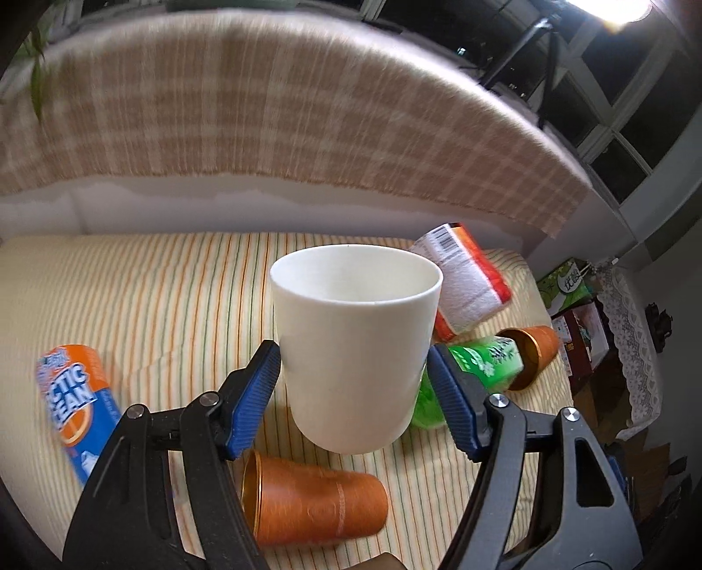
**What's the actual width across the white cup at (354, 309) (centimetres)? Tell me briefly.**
Around 6.1 cm across.

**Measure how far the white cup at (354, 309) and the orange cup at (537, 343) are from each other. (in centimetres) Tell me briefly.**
Around 22.7 cm.

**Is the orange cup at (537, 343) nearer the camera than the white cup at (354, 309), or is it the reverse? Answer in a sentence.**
The white cup is nearer the lens.

